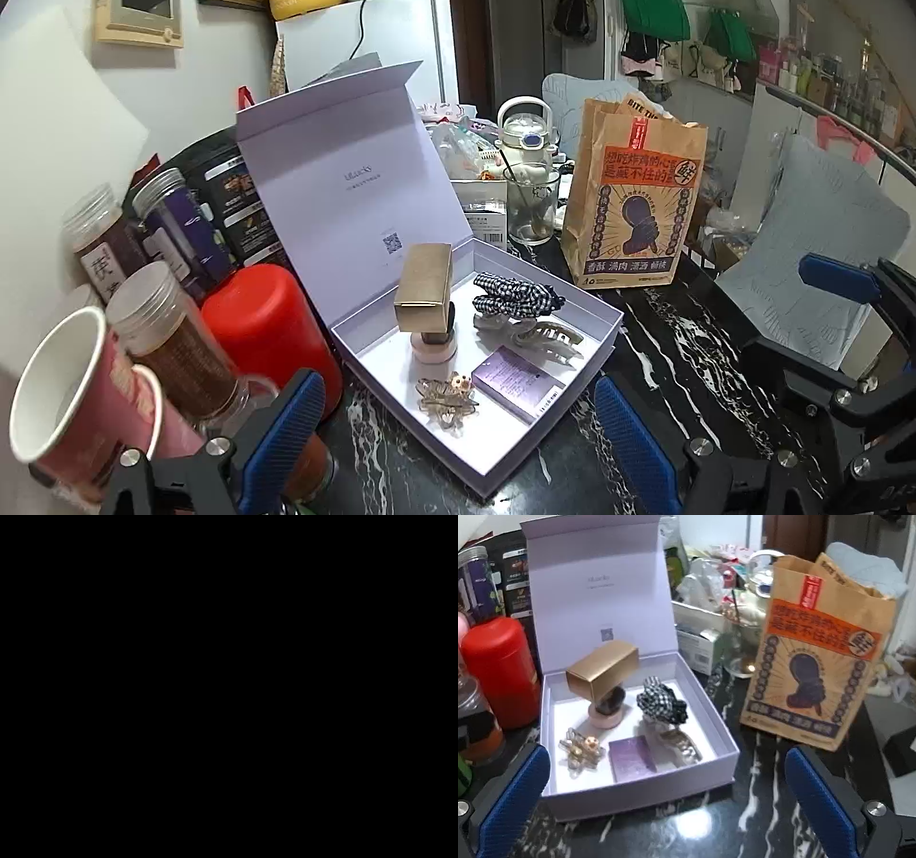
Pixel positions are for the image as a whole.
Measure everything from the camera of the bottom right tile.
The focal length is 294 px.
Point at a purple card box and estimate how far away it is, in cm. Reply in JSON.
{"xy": [631, 759], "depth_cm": 35.0}
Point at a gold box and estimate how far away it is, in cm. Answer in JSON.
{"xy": [602, 675], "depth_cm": 35.7}
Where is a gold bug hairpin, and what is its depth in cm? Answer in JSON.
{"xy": [581, 748], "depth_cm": 36.8}
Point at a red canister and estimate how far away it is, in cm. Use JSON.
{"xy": [500, 670], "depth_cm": 35.2}
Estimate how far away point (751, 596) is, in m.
0.546
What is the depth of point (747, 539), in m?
0.996
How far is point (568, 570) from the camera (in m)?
0.430
